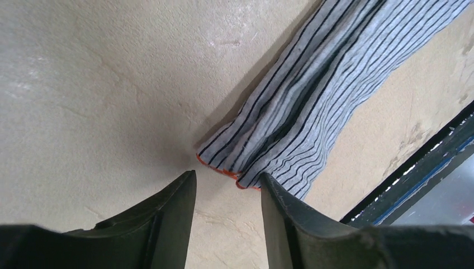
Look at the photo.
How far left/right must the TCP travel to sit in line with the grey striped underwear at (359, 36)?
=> right: 7.6 centimetres
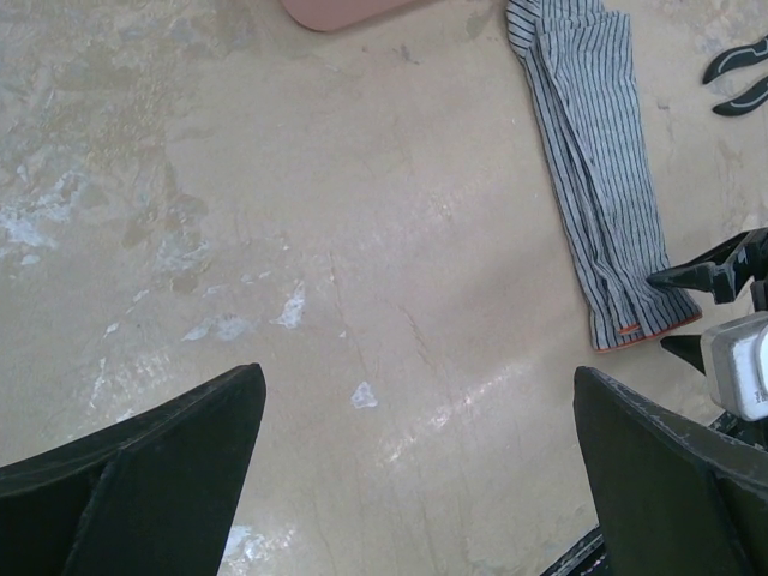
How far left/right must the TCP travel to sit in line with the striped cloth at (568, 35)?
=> right: 10.1 centimetres
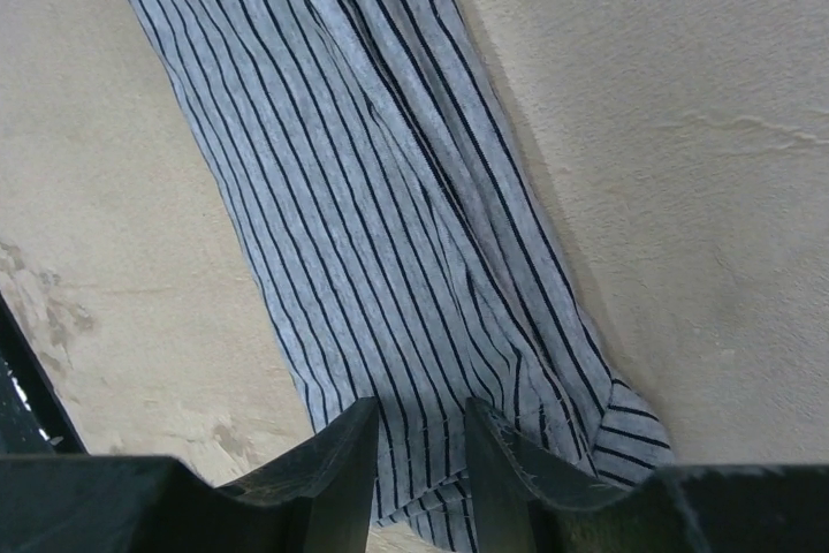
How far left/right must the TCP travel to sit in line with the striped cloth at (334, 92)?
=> left: 2.2 centimetres
